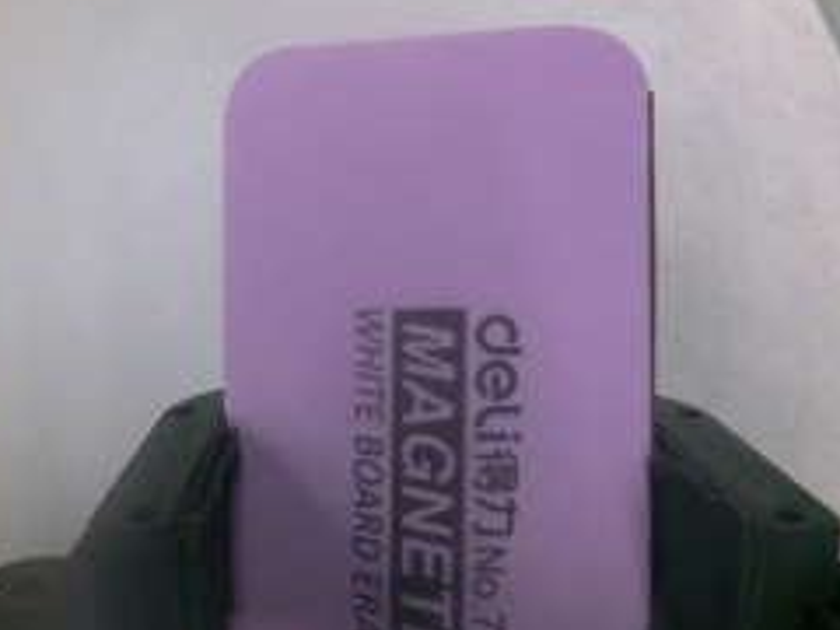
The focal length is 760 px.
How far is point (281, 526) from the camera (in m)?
0.08
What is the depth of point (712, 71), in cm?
14.6
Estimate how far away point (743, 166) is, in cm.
14.0
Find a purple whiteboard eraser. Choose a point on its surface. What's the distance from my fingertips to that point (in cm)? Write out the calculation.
Where the fingertips would meet: pixel (419, 442), depth ≈ 11.2 cm
Purple whiteboard eraser: pixel (439, 362), depth ≈ 7.8 cm
Ahead = object depth - fingertip depth = 7.8 - 11.2 = -3.4 cm
Right of the fingertips ≈ -0.1 cm
Down from the fingertips ≈ -1.0 cm
Distance = √(ahead² + right² + down²) = √((-3.4)² + (-0.1)² + (-1.0)²) = 3.5 cm
